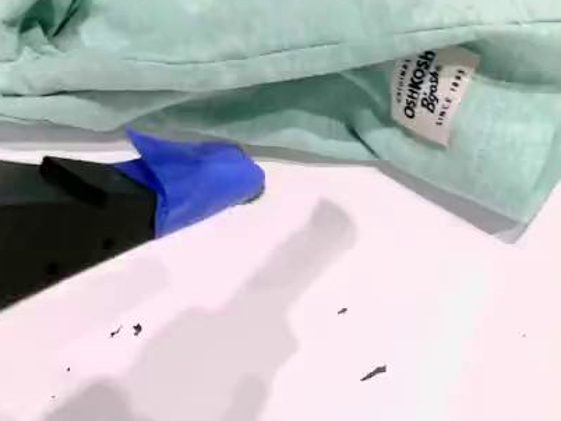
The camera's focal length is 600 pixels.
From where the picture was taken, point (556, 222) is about 141 mm away.
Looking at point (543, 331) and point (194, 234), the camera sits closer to point (543, 331).
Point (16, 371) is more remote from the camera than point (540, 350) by 34 mm.
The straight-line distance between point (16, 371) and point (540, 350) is 132 mm.
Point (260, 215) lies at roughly 162 mm from the camera.
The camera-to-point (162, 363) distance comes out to 156 mm.
